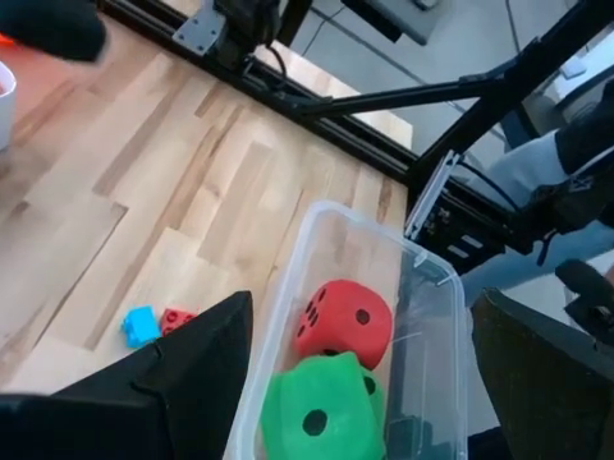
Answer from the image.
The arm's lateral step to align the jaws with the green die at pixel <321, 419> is 1.2 centimeters left.
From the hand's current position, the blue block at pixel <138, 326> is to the left.
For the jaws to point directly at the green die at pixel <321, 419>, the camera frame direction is down.
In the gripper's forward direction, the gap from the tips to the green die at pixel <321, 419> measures 13.2 centimeters.
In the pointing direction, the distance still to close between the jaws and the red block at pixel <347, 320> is 28.3 centimeters.
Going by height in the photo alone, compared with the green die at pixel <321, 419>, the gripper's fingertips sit higher.
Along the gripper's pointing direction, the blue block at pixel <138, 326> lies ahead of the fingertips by 22.4 centimeters.
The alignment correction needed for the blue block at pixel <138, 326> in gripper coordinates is 17.7 centimeters left and 15.0 centimeters down.
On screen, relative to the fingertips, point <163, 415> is lower.
